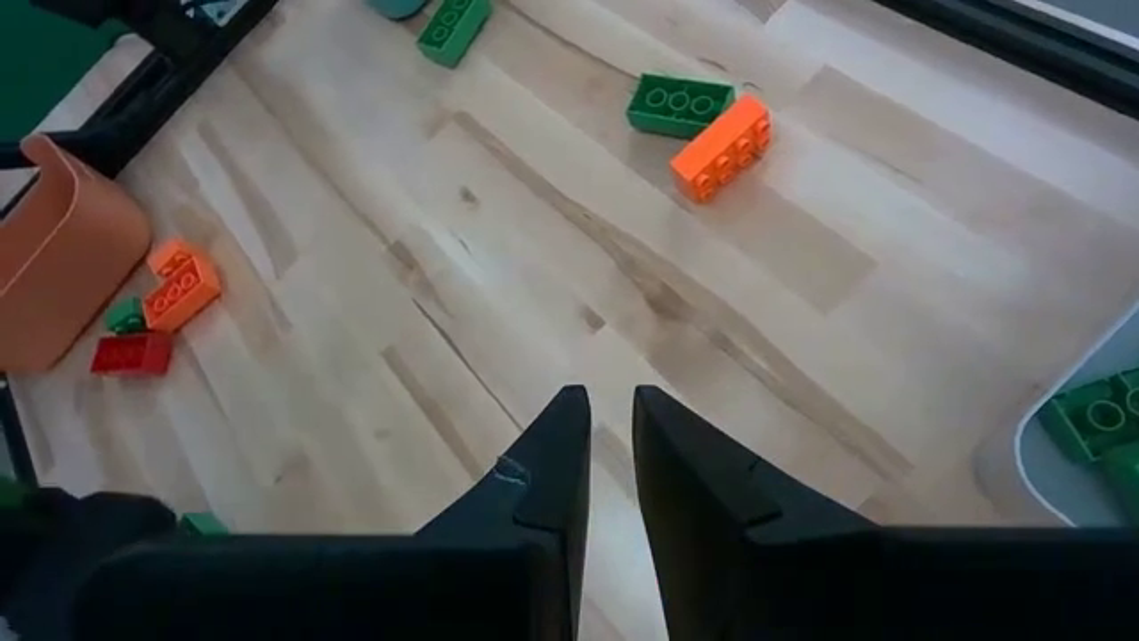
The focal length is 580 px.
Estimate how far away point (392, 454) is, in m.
0.396
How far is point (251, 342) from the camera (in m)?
0.471
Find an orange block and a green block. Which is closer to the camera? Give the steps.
Orange block: pixel (734, 141), depth ≈ 34.5 cm
Green block: pixel (678, 105), depth ≈ 38.6 cm
Depths: 34.5 < 38.6
Closer: orange block
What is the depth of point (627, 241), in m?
0.383
